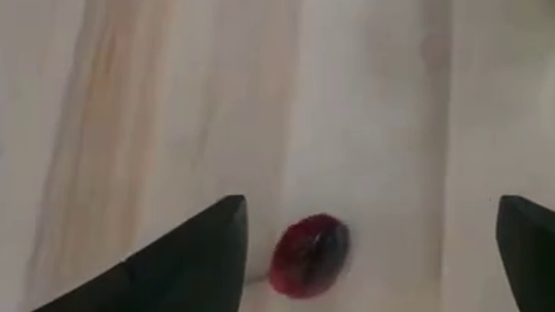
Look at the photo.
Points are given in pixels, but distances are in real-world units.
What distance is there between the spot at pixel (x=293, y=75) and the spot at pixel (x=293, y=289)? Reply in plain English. From the spot at pixel (x=293, y=75) to the spot at pixel (x=293, y=289) it is 6.3 cm.
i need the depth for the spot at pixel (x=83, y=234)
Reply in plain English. The spot at pixel (x=83, y=234) sits 16.2 cm from the camera.
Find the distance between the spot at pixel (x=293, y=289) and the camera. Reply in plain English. The camera depth at the spot at pixel (x=293, y=289) is 12.8 cm.
